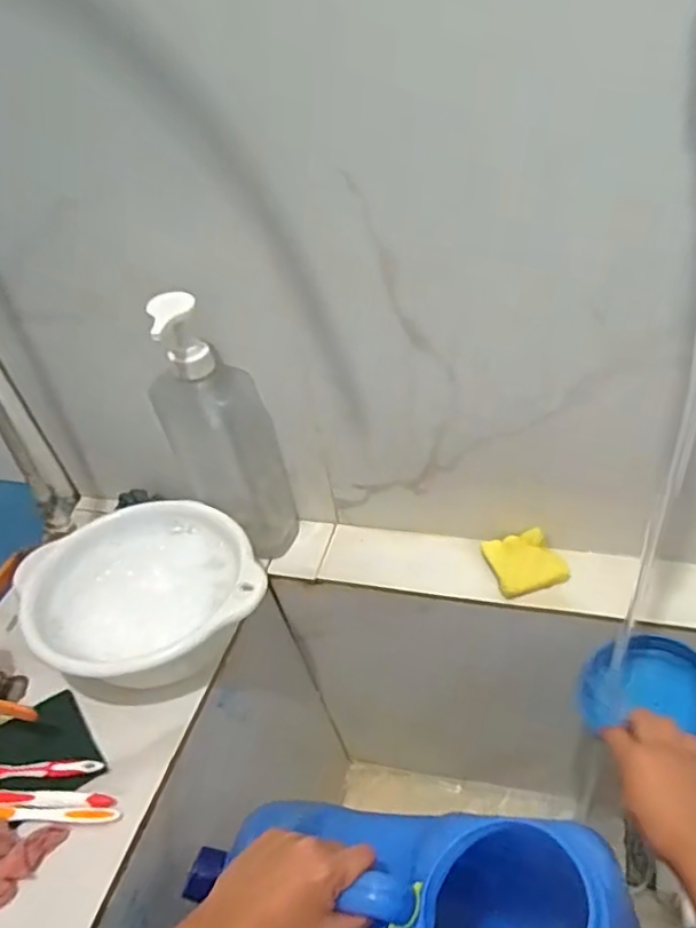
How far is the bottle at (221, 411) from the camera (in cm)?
65.8
